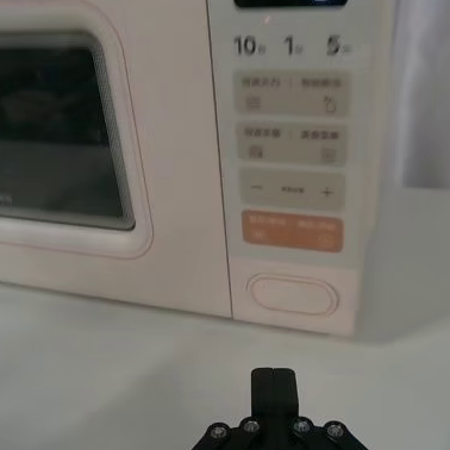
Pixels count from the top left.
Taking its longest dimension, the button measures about 5.8 cm.
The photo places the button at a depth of 29.4 cm.
